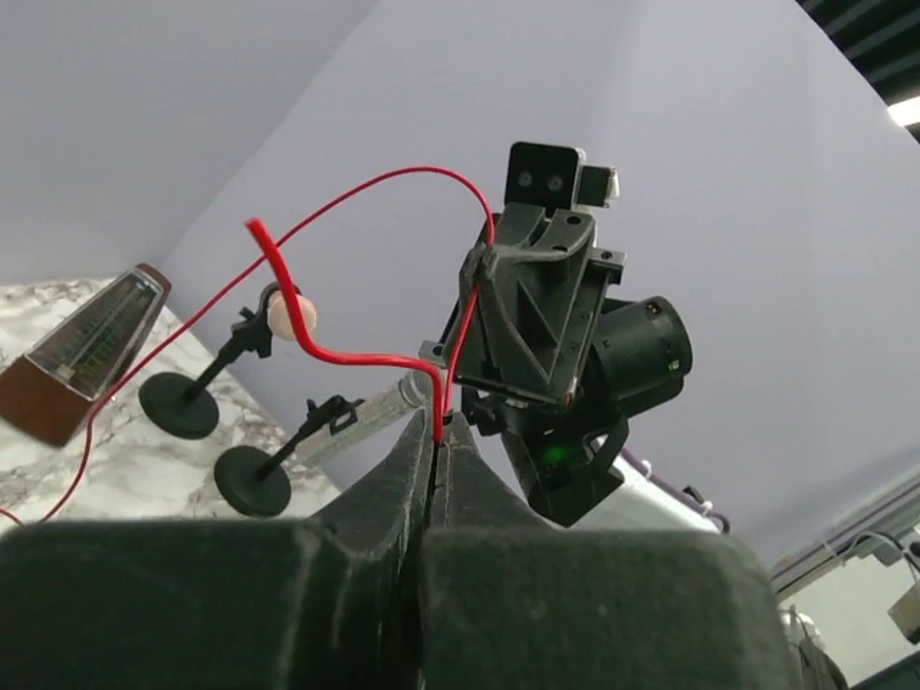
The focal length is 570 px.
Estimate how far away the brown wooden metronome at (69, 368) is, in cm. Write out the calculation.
Actual span ≈ 21.6 cm
Endpoints: (16, 427), (157, 272)
Span in pixels = √((157 - 16)² + (427 - 272)²) = 210 px
Depth = focal length × actual span / span in pixels = 570 × 21.6 / 210 = 58.6 cm
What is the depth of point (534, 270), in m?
0.25
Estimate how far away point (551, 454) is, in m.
0.37
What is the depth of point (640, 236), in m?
0.80
